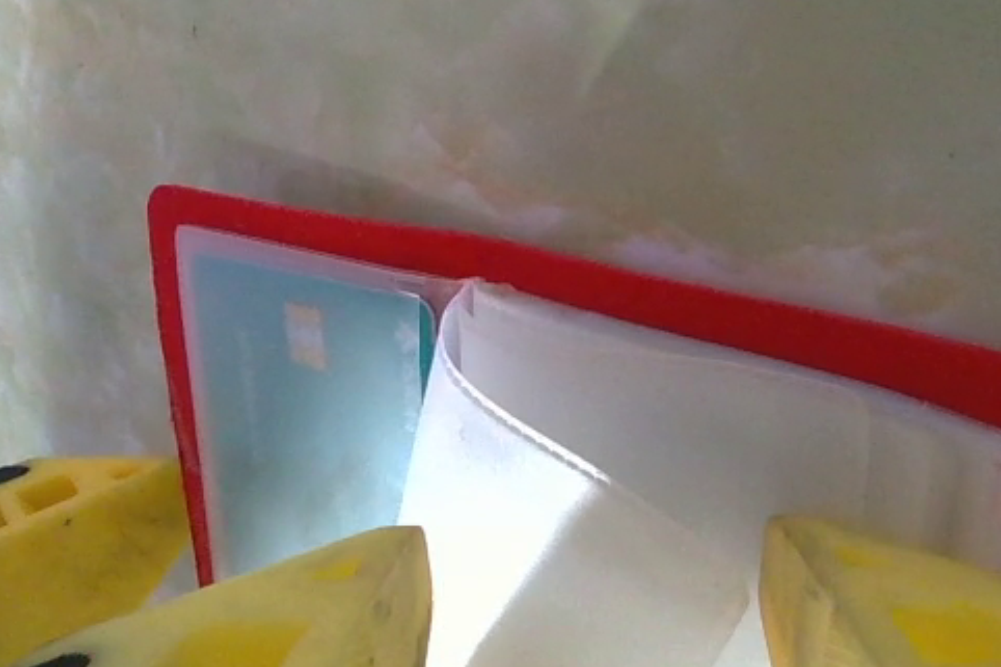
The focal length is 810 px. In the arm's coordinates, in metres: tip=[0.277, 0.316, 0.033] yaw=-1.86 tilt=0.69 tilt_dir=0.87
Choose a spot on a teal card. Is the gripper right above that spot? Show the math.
Teal card: at (312, 362)
Where the gripper would land: (652, 519)
Error right in the image ≈ -0.064 m
Error up in the image ≈ 0.010 m
Image right, in the arm's axes = (cos(yaw), sin(yaw)) = (cos(-1.86), sin(-1.86)) = (-0.285, -0.958)
Image up, in the arm's axes = (-sin(yaw), cos(yaw)) = (0.958, -0.285)
Move = error right * image right + error up * image up = -0.064 * (-0.285, -0.958) + 0.010 * (0.958, -0.285) = (0.028, 0.058) m
Goal = tip + move = (0.277, 0.316) + (0.028, 0.058) = (0.305, 0.374) m
Distance to move = sqrt(0.028^2 + 0.058^2) = 0.064 m
Lined up (within 0.02 m)? 0.064 >= 0.02, so no
